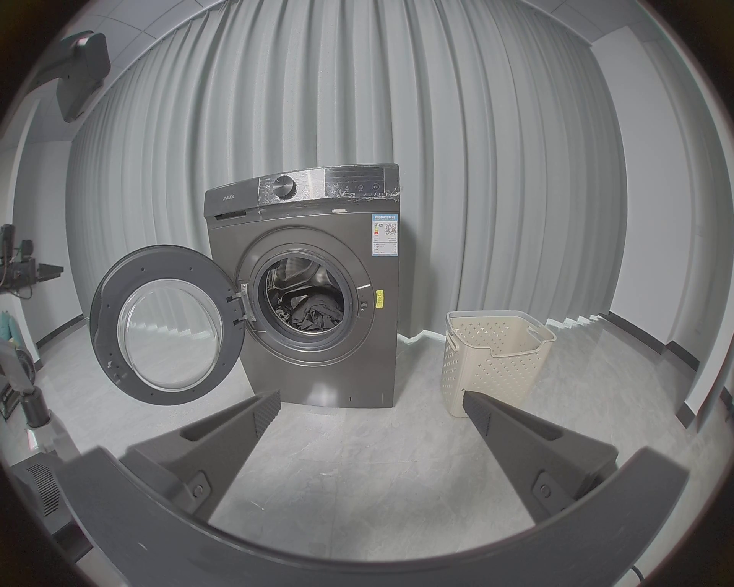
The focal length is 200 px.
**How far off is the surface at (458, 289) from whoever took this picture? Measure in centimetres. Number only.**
114

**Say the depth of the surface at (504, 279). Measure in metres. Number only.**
1.09

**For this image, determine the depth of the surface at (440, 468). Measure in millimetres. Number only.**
476

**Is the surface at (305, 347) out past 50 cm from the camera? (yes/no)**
Yes

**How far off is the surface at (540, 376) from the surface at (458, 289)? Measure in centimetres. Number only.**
67

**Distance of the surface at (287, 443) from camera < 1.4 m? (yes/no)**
Yes

